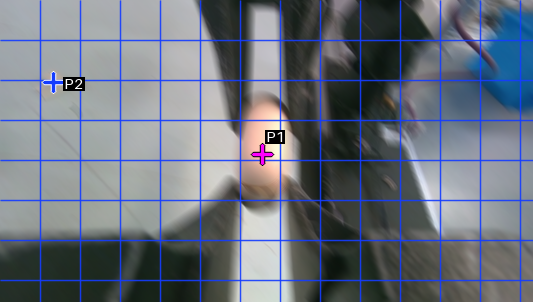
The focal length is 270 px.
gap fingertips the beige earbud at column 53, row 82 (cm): 30.9
